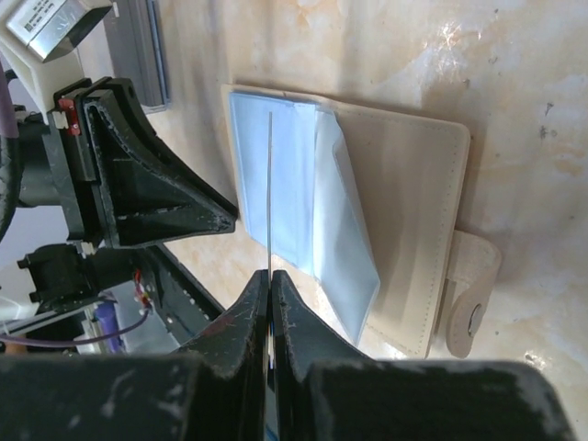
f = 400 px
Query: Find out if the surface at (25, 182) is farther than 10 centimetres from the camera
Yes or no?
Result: yes
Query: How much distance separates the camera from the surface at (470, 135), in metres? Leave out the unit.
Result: 0.138
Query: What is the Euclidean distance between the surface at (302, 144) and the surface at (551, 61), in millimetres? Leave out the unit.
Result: 108
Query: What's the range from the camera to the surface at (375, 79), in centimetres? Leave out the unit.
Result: 16.2
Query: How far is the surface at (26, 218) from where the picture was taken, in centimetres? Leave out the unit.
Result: 75.4
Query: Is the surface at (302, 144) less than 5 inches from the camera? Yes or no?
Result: no
